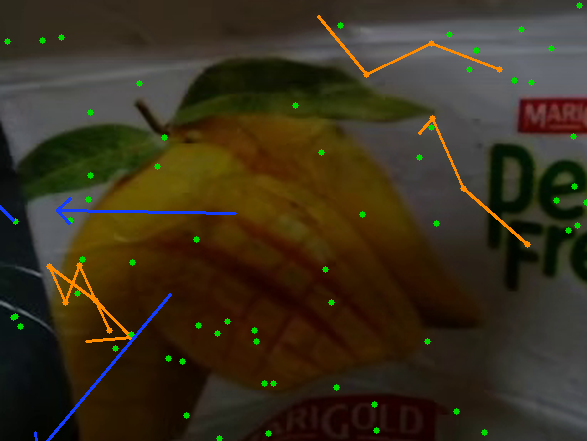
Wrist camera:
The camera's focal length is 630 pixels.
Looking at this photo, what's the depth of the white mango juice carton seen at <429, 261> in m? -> About 0.062 m.
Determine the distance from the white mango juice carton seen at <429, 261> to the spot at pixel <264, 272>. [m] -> Estimated: 0.016 m.
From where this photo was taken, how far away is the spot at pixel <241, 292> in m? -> 0.063 m, roughly.
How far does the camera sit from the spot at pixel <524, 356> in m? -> It's about 0.063 m away.
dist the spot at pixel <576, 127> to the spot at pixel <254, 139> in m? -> I get 0.031 m.
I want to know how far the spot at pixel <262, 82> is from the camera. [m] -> The camera is 0.059 m from the spot at pixel <262, 82>.
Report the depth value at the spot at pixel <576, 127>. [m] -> It's about 0.056 m away.
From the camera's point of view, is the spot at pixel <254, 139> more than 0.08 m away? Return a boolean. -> false
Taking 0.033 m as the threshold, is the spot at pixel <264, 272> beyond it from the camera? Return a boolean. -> true
